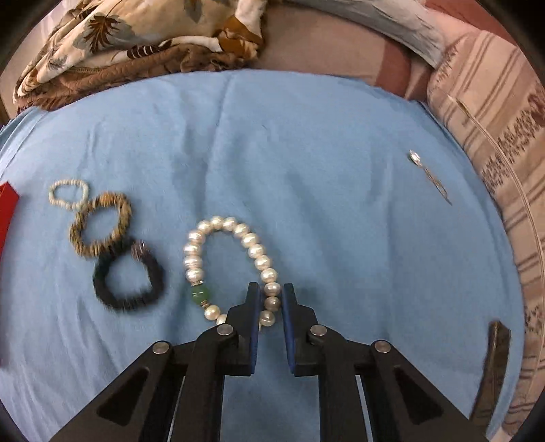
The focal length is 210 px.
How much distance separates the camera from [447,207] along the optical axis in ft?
0.599

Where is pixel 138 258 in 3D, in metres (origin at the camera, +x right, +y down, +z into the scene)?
(-0.089, 0.016, 0.122)

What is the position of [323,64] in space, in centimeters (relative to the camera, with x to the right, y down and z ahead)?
(10.7, -33.6, 30.0)

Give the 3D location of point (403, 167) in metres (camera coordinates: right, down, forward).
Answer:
(0.156, -0.078, 0.198)

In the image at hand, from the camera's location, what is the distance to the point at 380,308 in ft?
0.410

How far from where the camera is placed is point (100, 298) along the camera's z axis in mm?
105

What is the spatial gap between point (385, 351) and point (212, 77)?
1.226 feet

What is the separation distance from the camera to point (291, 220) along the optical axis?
149 mm

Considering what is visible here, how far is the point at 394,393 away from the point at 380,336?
3.42 inches

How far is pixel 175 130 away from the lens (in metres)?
0.182

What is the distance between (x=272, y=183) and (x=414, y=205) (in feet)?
0.475

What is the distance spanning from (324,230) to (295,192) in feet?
0.122

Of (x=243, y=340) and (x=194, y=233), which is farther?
(x=194, y=233)

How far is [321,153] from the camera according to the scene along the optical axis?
18.6cm

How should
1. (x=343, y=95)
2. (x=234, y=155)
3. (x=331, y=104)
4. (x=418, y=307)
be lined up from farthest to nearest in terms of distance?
1. (x=343, y=95)
2. (x=331, y=104)
3. (x=234, y=155)
4. (x=418, y=307)

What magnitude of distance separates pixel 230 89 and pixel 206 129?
0.103 metres

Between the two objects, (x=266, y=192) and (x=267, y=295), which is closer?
(x=267, y=295)

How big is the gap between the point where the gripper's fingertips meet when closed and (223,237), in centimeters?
4.7

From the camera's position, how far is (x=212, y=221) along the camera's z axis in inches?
5.43

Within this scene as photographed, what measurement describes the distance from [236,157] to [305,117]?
0.108 meters

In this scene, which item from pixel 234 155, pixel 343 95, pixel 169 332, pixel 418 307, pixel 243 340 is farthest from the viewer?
pixel 343 95

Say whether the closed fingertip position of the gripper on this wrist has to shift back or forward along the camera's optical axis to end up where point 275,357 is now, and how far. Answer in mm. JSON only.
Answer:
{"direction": "back", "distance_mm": 22}

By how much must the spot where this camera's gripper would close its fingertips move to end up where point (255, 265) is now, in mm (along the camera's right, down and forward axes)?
(-10, -18, 2)

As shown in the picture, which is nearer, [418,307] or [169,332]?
[169,332]

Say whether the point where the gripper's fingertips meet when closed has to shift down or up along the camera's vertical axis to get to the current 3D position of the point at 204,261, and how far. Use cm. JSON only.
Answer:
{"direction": "up", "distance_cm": 2.0}

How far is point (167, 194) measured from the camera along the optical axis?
0.147 m

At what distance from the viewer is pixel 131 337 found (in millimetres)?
99
